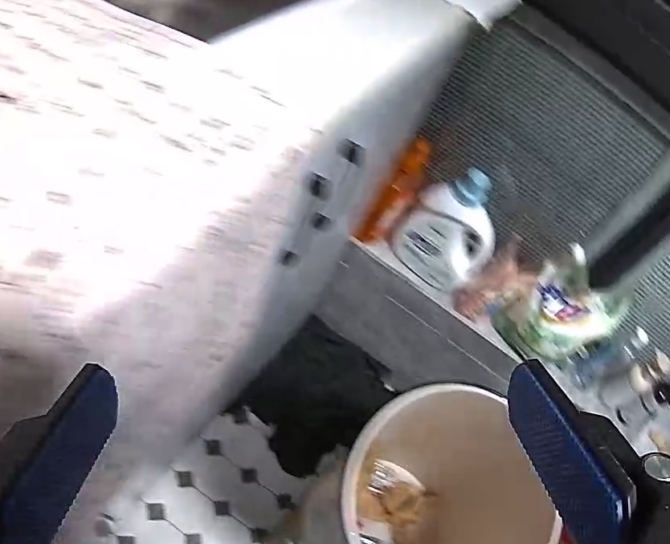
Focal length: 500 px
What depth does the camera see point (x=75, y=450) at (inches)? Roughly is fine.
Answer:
3 in
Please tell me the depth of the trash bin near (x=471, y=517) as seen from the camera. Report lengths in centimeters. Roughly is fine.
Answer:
57 cm
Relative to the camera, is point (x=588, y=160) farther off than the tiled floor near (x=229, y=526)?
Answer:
no
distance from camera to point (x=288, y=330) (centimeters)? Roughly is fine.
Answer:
104 cm
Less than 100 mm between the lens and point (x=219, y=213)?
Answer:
no
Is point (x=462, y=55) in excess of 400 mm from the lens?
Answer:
yes
